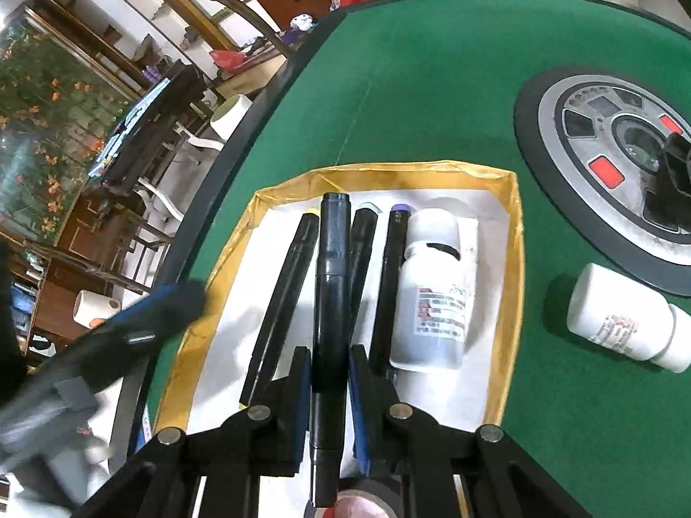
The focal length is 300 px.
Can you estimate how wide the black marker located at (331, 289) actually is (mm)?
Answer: 15 mm
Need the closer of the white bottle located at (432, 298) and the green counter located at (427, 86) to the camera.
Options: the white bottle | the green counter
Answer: the white bottle
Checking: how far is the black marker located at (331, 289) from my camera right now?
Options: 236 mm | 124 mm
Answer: 124 mm
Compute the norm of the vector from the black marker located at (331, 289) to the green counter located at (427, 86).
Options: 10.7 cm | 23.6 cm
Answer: 23.6 cm
